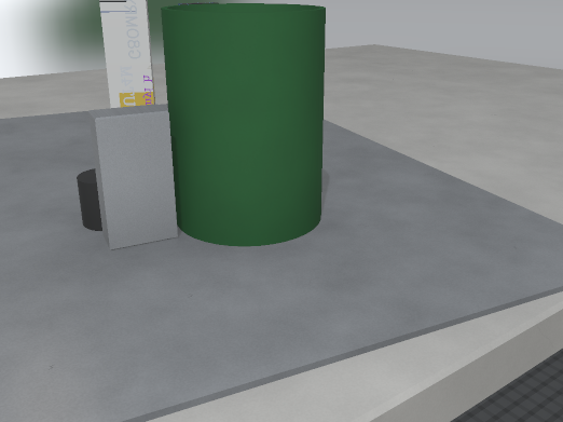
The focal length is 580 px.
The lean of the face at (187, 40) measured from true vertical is 0 deg.
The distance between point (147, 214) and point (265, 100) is 84 millimeters.
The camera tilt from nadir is 67 deg.
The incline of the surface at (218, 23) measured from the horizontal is 90 deg.
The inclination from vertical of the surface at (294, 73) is 0 deg.
